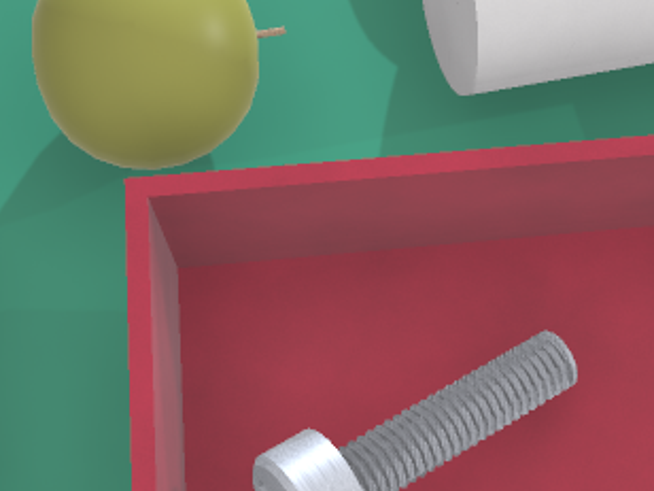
deeper of the surface at 595,415 and the surface at 272,11 ... the surface at 272,11
farther one between the surface at 459,336 and the surface at 338,24 ... the surface at 338,24
the surface at 370,103 depth value ... 23.0 inches
the surface at 83,202 depth estimate ... 22.0 inches
distance the surface at 459,336 to the surface at 338,24 ... 5.7 inches
depth to the surface at 315,45 ... 23.4 inches
the surface at 272,11–the surface at 370,103 distance ... 2.0 inches
